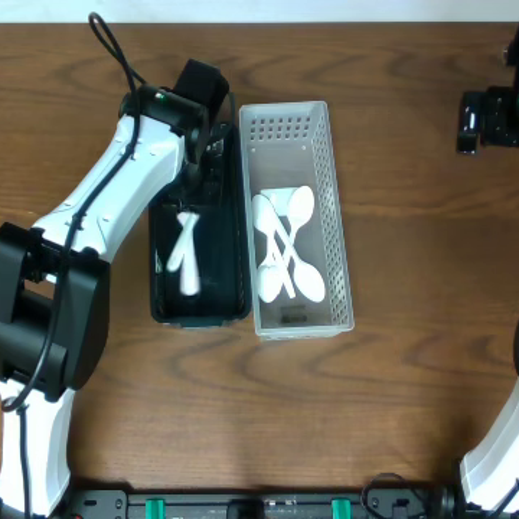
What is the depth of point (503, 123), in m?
0.689
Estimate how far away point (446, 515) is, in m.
0.703
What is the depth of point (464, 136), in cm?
71.8
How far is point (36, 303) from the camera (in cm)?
54.0
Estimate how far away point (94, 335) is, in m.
0.530
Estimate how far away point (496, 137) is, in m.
0.687
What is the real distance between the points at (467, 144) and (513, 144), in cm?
4.8
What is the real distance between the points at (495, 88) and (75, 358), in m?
0.516
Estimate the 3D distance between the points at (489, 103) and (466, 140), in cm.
4.5
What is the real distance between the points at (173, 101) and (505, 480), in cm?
48.4
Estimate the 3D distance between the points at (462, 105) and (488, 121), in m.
0.039
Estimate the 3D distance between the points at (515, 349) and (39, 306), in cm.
40.2
